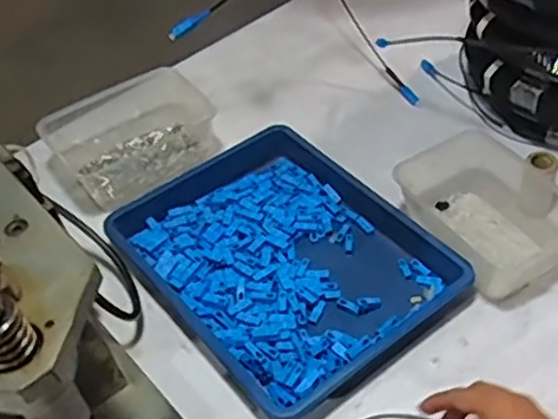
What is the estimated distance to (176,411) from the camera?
61.6 centimetres

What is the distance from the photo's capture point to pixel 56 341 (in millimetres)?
421

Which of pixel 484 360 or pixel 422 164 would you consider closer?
pixel 484 360

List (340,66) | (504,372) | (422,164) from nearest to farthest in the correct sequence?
(504,372)
(422,164)
(340,66)

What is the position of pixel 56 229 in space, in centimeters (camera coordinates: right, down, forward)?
(-14.3, 1.5, 48.1)

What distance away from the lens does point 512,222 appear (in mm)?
724

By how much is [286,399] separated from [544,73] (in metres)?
0.436

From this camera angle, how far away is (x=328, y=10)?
3.403 feet

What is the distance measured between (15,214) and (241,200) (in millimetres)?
317

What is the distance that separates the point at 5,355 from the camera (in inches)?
16.19

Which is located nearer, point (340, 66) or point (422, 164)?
point (422, 164)

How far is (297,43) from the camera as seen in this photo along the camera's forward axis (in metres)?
1.021

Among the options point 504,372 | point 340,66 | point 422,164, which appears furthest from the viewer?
point 340,66

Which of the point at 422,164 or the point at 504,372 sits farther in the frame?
the point at 422,164

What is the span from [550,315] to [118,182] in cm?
49.0

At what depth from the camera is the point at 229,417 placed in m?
0.611

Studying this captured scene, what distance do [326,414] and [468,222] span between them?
10.56 inches

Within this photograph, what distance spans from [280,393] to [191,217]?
25.0 cm

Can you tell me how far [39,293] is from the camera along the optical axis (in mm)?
441

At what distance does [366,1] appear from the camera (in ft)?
3.445

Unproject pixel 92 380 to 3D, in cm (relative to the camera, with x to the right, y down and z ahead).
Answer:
(-15.8, 14.9, 61.8)

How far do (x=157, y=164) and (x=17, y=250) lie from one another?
0.376 metres

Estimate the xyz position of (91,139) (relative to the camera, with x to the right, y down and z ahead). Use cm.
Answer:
(-22.2, -8.0, 89.3)
